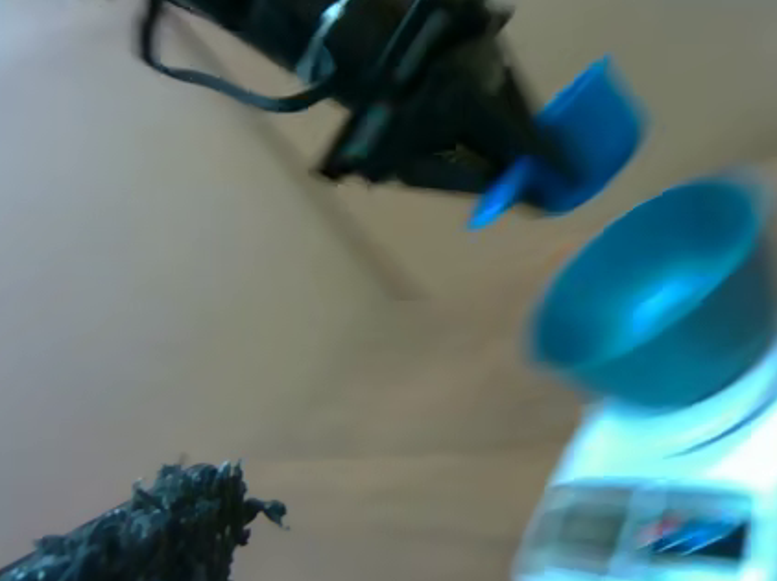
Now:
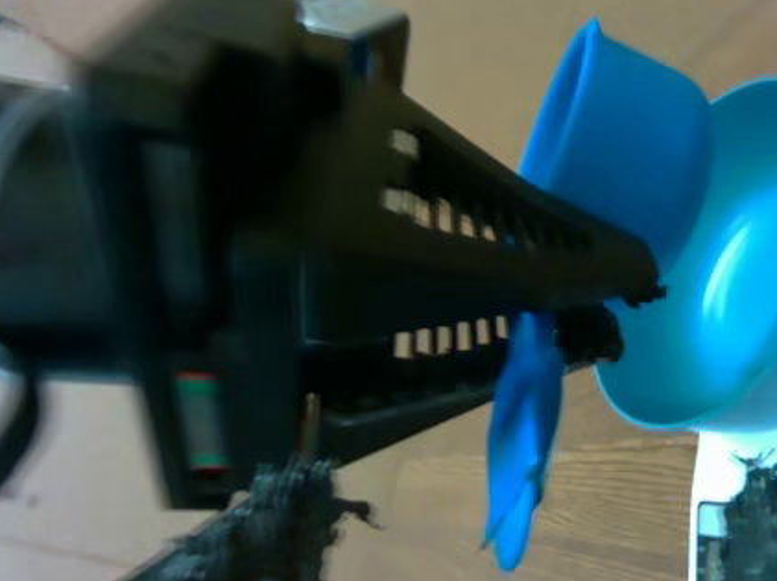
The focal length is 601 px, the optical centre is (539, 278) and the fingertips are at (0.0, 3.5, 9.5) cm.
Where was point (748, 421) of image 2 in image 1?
[618, 386]
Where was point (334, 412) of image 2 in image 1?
[414, 152]
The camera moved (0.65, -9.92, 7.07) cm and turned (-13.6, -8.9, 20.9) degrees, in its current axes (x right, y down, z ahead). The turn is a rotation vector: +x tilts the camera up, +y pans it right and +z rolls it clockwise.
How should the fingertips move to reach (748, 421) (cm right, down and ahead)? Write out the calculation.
Same point in image 1: (618, 386)
Lens distortion: small
With the camera's turn undone = (618, 386) rotated by (13.6, 8.9, -20.9) degrees = (722, 193)
Shift in y = 193 - 421 = -228 px
Pixels from centre = 193 - 278 = -85 px
Depth = (focal length * move down - pixels from centre * move ahead) / shift = (601 * (-9.92) - (-85) * 7.07) / (-228) = (-5961.92 - (-600.95)) / (-228) = -5360.97 / (-228) = 23.5 cm
Right of the camera = (x - centre x) * depth / focal length = (748 - 539) * 23.5 / 601 = 8.2 cm
Down from the camera = (y - centre y) * depth / focal length = (421 - 278) * 23.5 / 601 = 5.6 cm
Offset = (right, down, depth) - fingertips = (8.2, 5.6, 23.5) - (0.0, 3.5, 9.5) = (8.2, 2.1, 14.0) cm
Would the fingertips close on that exact spot? no
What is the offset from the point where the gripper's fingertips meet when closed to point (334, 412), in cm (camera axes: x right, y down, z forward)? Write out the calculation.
Same point in image 1: (414, 152)
Lens distortion: small
With the camera's turn undone = (414, 152) rotated by (13.6, 8.9, -20.9) degrees = (437, 41)
Shift in y = 41 - 412 = -371 px
Pixels from centre = 41 - 278 = -237 px
Depth = (focal length * move down - pixels from centre * move ahead) / shift = (601 * (-9.92) - (-237) * 7.07) / (-371) = (-5961.92 - (-1675.59)) / (-371) = -4286.33 / (-371) = 11.6 cm
Right of the camera = (x - centre x) * depth / focal length = (334 - 539) * 11.6 / 601 = -4.0 cm
Down from the camera = (y - centre y) * depth / focal length = (412 - 278) * 11.6 / 601 = 2.6 cm
Offset = (right, down, depth) - fingertips = (-4.0, 2.6, 11.6) - (0.0, 3.5, 9.5) = (-4.0, -0.9, 2.1) cm
Would the fingertips close on that exact spot? no
